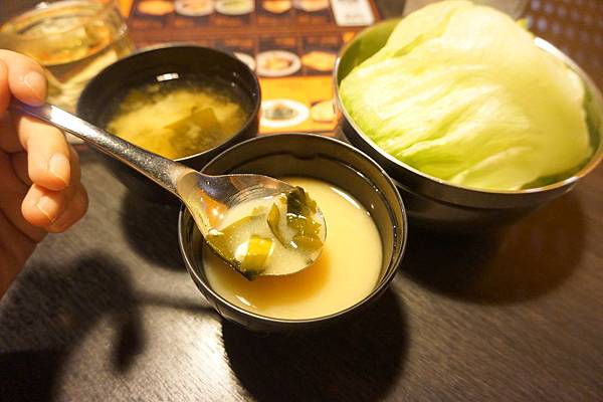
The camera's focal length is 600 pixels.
Depth of the second bowl of soup at (174, 107) from the viewer in millimetres? Leave out the unit.

348

For this image, is the metal spoon less than 100 millimetres away from the camera?

No

Where along the depth axis is the spot at pixel (225, 5), counting from the camera in millimetres? Leave out the unit.

468

Identify whichever of the black lacquer bowl at (308, 166) and the green vegetable in soup at (255, 256) lies farther from the camera.

black lacquer bowl

Estimate the camera's range to the spot at pixel (104, 238). Measure in millimetres. Leave out the unit.

320

Between the spot at pixel (176, 9) and the spot at pixel (73, 288), which is further from where the shot was taken?

spot at pixel (176, 9)

what is distance between the second bowl of soup at (174, 107) and the green vegetable in soup at (255, 256)
Measure in millimetres. Leave out the unit.

126

